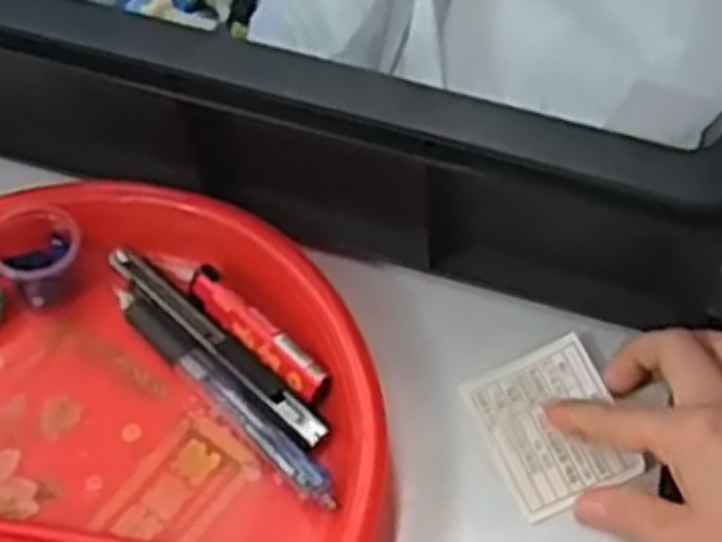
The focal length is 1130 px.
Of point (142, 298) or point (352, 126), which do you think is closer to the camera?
point (352, 126)

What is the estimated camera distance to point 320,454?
0.470m

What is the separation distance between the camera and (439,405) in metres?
0.484

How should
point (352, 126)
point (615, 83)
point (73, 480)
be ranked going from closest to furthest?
1. point (352, 126)
2. point (73, 480)
3. point (615, 83)

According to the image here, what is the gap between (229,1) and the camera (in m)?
0.570

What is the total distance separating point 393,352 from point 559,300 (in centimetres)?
7.6

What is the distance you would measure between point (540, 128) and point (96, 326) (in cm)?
22.2

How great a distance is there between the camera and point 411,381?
0.492 metres

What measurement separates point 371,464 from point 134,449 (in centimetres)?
10.3

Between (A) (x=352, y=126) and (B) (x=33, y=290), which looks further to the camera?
(B) (x=33, y=290)

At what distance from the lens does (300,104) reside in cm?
42.2

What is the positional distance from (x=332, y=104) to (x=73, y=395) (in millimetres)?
175

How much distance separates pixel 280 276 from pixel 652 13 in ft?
0.770

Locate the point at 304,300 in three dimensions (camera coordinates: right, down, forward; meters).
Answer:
(-0.024, 0.012, 0.485)

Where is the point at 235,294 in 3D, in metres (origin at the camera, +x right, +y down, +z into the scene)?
(-0.054, 0.010, 0.495)

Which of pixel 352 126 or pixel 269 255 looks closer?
pixel 352 126

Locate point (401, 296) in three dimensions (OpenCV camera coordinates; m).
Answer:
(0.018, 0.011, 0.503)

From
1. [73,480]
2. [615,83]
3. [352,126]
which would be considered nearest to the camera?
[352,126]

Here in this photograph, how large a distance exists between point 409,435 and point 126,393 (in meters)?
0.122

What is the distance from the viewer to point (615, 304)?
0.481 metres

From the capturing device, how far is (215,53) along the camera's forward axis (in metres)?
0.437

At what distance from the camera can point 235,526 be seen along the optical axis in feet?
1.504

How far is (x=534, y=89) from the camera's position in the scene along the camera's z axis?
536 millimetres
